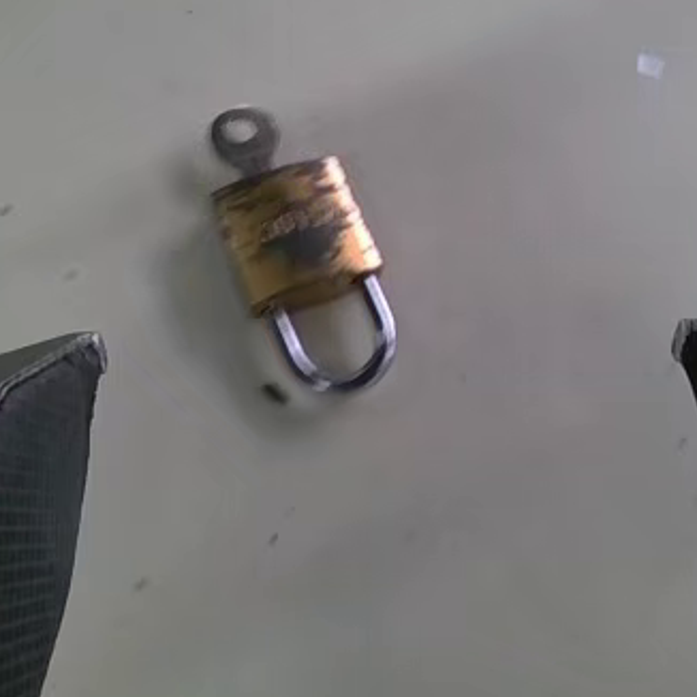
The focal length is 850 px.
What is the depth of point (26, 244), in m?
0.140
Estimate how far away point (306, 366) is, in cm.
13.4
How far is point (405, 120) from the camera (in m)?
0.155
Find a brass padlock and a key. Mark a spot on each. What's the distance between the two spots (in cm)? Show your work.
Brass padlock: at (298, 234), depth: about 13.8 cm
Key: at (246, 137), depth: about 15.1 cm
Offset across the image: about 2.1 cm
Depth offset = 15.1 - 13.8 = 1.3 cm
Distance = sqrt(offset across the image^2 + depth offset^2) = sqrt(2.1^2 + 1.3^2) = 2.5 cm
